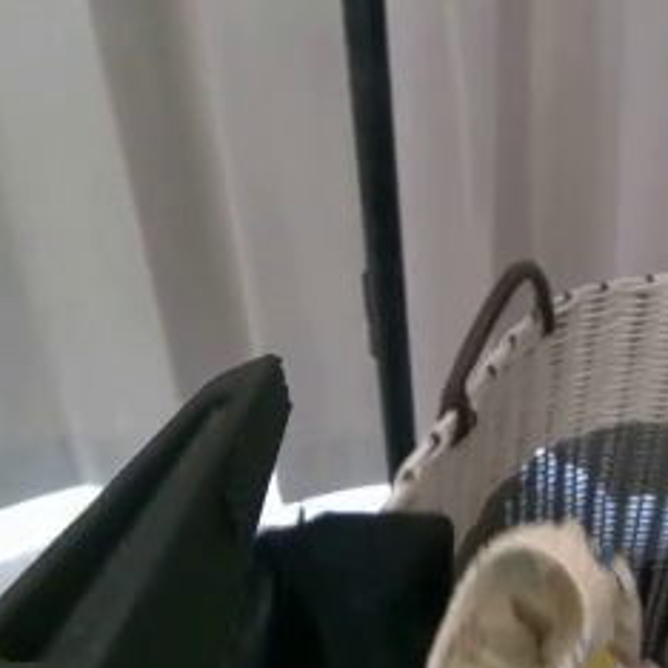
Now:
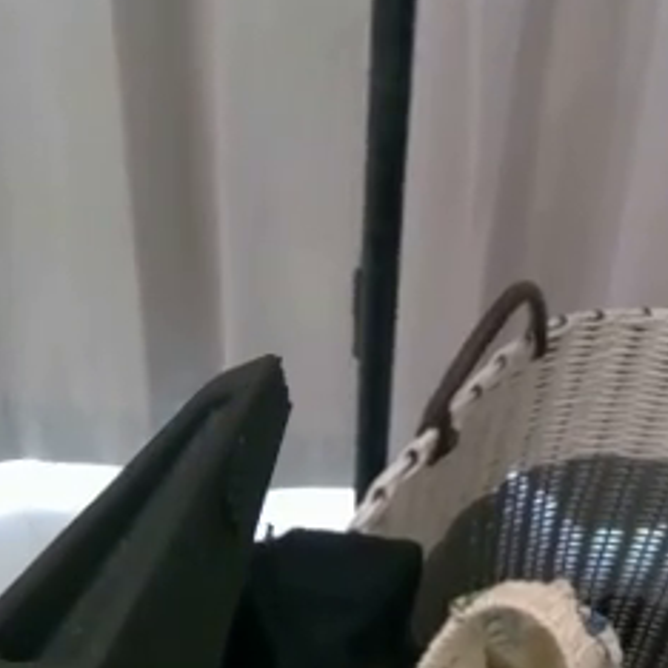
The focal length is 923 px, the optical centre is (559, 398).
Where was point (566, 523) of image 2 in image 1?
[599, 494]
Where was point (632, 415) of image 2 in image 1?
[648, 380]
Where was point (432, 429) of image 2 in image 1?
[451, 411]
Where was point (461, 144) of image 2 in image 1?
[454, 139]
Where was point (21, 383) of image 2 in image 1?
[66, 422]
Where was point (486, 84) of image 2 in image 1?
[471, 77]
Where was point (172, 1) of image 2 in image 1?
[162, 37]
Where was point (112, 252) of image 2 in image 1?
[136, 286]
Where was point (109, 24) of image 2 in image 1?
[105, 67]
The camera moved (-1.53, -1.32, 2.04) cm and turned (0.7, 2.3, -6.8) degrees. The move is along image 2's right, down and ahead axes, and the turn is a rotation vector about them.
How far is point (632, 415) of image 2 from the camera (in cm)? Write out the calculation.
Match in image 1: (648, 380)
Lens distortion: small
Corrected for the turn = (648, 380) rotated by (-0.7, -2.3, 6.8) degrees = (612, 400)
Parallax in x = 612 − 632 = -20 px
Pixels from centre = 612 − 559 = 53 px
Depth = (focal length × move right − pixels from centre × move ahead) / parallax = (923 × (-1.53) − 53 × 2.04) / (-20) = (-1412.19 − 108.12) / (-20) = -1520.31 / (-20) = 76.0 cm
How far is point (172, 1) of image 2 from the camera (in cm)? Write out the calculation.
Match in image 1: (162, 37)
Lens distortion: small
Corrected for the turn = (162, 37) rotated by (-0.7, -2.3, 6.8) degrees = (165, -3)
Parallax in x = 165 − 172 = -7 px, too small to triangulate
Estimated depth ≈ 79.8 cm
